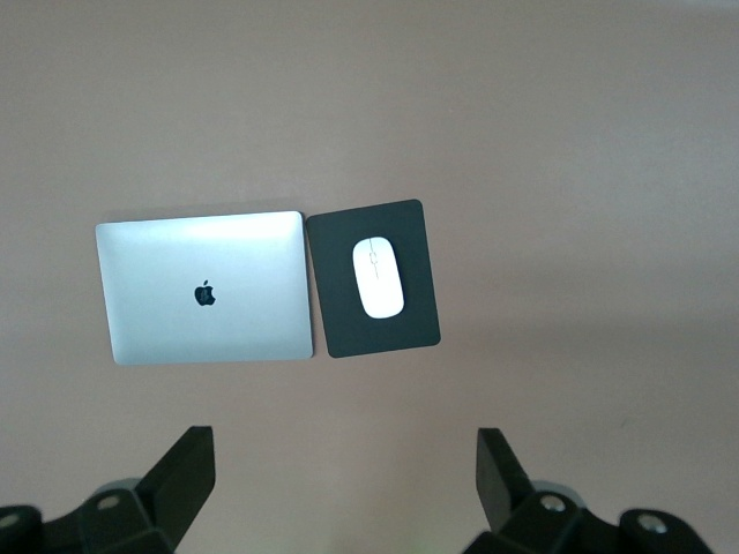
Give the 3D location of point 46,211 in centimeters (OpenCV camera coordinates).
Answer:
(-47.9, -10.3, 65.0)

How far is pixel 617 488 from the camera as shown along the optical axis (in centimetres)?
65.7

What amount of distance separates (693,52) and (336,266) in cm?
54.4

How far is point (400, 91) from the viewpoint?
0.600 metres

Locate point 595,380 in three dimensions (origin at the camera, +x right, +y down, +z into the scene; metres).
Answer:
(0.318, 0.141, 0.637)

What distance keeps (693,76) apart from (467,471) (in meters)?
0.623

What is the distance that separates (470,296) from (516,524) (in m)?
0.545

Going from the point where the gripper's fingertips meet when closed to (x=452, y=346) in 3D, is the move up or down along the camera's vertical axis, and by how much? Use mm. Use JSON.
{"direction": "down", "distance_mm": 31}

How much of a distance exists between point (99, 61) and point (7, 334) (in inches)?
16.95

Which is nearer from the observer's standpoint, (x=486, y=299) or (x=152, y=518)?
(x=152, y=518)

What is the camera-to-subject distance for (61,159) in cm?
63.8

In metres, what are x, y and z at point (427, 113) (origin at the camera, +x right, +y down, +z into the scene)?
(0.074, -0.227, 0.602)

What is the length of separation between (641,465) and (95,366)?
83.0cm

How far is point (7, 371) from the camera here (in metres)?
0.687

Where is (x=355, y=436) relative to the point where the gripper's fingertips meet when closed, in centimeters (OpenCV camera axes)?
(-1.7, 17.0, 50.5)

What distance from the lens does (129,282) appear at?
0.650m

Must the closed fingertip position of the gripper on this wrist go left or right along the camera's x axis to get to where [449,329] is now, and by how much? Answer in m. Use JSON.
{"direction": "right", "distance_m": 0.120}

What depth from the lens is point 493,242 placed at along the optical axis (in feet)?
2.034

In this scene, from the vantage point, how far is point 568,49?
582mm

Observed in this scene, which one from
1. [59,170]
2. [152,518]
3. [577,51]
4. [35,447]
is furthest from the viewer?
[35,447]

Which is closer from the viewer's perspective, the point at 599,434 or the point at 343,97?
the point at 343,97

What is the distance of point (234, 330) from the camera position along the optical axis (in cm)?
65.0

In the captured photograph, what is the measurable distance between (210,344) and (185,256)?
133 millimetres

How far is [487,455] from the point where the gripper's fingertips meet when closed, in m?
0.054

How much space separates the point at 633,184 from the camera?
0.599 meters

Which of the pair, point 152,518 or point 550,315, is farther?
point 550,315

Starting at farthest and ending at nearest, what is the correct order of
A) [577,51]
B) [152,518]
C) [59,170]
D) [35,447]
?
[35,447] > [59,170] > [577,51] > [152,518]
